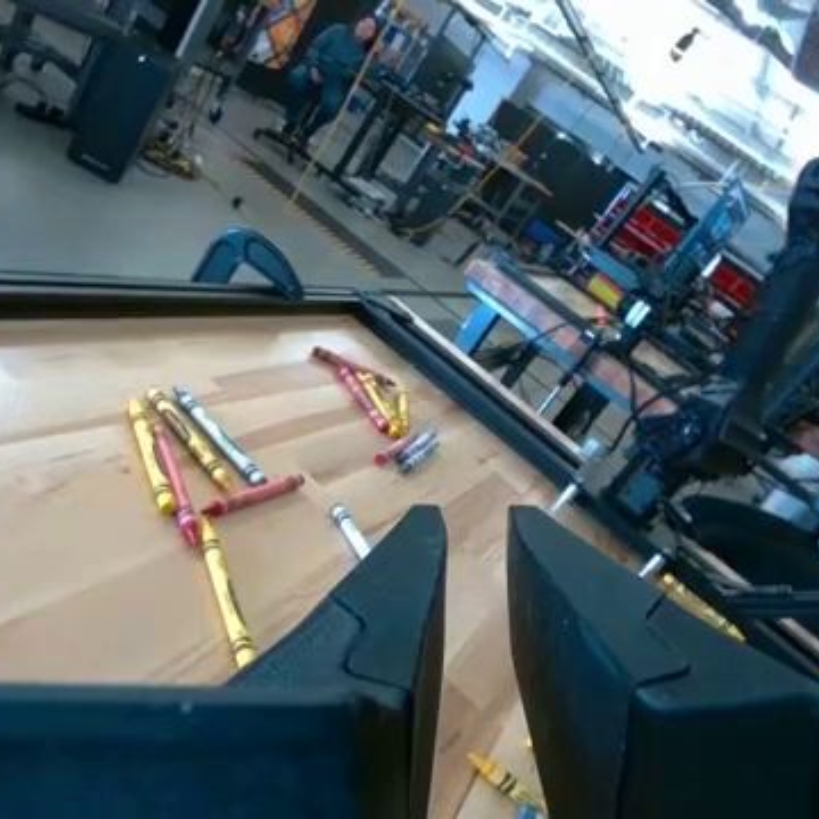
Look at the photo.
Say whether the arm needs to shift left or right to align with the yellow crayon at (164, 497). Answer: left
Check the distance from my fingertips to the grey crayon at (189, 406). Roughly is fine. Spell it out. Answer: thirty-eight centimetres
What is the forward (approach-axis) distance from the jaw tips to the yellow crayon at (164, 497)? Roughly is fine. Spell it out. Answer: twenty-four centimetres
